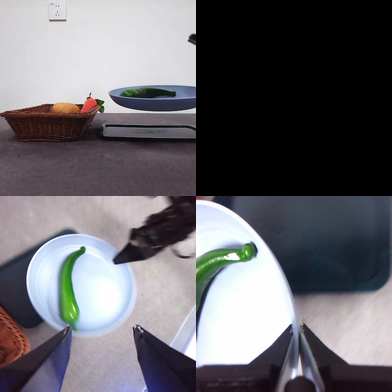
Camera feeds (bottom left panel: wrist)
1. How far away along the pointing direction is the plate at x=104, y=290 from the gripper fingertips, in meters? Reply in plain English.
The axial distance from the jaws to the plate at x=104, y=290 is 0.295 meters.
